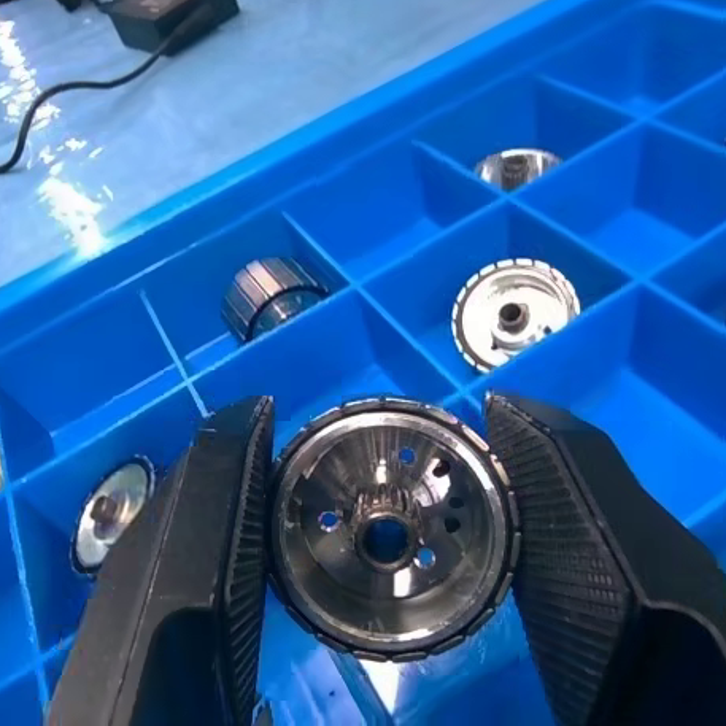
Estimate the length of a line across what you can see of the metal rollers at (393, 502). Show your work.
Real size ≈ 3.4 cm
Edges: (393, 397), (393, 658)
Size in pixels = 658 − 397 = 261 px
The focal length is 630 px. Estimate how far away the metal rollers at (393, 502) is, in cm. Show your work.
Distance from the camera = focal length × real size ÷ size in pixels = 630 × 3.4 ÷ 261 = 8.2 cm
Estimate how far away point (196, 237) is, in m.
0.202
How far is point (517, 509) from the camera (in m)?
0.082
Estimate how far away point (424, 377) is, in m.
0.175
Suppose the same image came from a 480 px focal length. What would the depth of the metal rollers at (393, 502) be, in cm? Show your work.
Distance from the camera = focal length × real size ÷ size in pixels = 480 × 3.4 ÷ 261 = 6.3 cm
